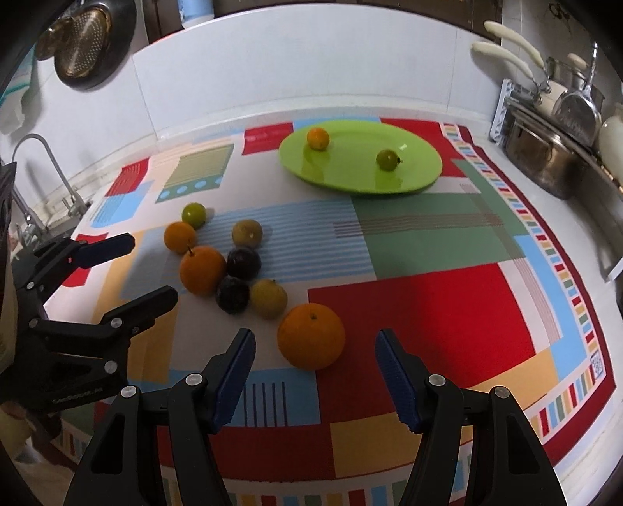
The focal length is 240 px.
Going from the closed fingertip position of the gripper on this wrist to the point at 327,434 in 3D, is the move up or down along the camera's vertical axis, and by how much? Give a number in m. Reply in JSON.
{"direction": "down", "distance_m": 0.063}

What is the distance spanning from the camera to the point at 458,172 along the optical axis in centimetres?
27.8

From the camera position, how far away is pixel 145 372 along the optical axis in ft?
0.459

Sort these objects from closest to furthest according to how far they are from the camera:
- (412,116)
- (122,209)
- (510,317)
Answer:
(510,317)
(122,209)
(412,116)

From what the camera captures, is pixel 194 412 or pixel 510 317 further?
pixel 510 317

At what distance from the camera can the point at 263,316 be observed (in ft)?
0.541

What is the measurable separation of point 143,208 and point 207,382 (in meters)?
0.309

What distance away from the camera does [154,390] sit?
0.433 ft

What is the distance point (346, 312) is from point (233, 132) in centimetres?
36.0

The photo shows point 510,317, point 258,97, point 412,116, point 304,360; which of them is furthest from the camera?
point 412,116

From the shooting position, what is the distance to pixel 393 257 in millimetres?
193

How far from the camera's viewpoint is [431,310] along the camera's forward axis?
0.532 feet

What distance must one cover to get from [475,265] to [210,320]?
23.0cm

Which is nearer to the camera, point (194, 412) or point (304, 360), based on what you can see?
point (194, 412)

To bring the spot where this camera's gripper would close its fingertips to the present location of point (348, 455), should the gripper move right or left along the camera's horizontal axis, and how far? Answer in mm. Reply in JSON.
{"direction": "right", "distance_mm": 19}

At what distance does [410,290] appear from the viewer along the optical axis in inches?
6.84

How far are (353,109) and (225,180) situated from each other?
0.250m

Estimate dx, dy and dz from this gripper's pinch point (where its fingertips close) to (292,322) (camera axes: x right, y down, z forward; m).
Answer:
(-0.014, -0.006, 0.001)

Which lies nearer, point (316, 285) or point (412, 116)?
point (316, 285)

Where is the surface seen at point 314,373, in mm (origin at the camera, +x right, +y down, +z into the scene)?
(0, 67, 142)

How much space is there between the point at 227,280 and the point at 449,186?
0.272m

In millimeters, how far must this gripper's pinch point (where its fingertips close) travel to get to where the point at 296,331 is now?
11

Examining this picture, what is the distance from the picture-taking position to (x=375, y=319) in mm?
162

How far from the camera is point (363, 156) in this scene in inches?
11.39

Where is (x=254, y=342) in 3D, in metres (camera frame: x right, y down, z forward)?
(-0.030, 0.037, 0.113)

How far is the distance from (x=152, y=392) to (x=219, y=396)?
0.090 feet

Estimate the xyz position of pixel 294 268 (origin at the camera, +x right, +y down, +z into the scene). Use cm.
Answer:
(-1.7, 0.1, 19.2)
